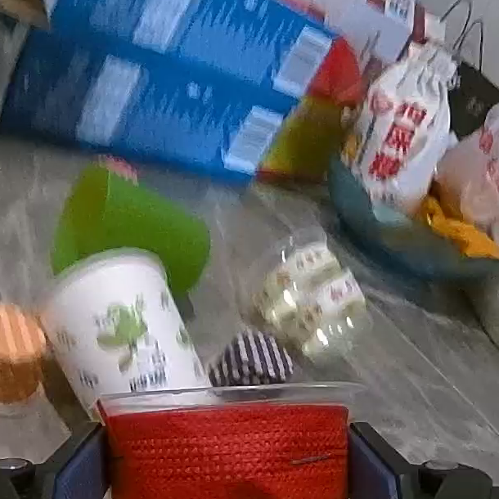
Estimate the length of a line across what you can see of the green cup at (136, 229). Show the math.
Actual size: about 9.6 cm
Opposite edges: (60, 216), (210, 243)
Apparent size = sqrt((210 - 60)^2 + (243 - 216)^2) = 152 px
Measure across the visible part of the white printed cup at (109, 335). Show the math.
Actual size: about 5.8 cm
Opposite edges: (56, 356), (177, 309)
Apparent size = sqrt((177 - 56)^2 + (356 - 309)^2) = 130 px
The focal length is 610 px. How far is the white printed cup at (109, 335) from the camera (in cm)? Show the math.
Depth = focal length * actual size / apparent size = 610 * 5.8 / 130 = 27.2 cm
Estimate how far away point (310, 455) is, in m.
0.134
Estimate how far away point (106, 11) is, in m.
0.464
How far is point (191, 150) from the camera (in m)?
0.620
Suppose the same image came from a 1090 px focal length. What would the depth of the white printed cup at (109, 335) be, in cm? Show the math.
Depth = focal length * actual size / apparent size = 1090 * 5.8 / 130 = 48.6 cm
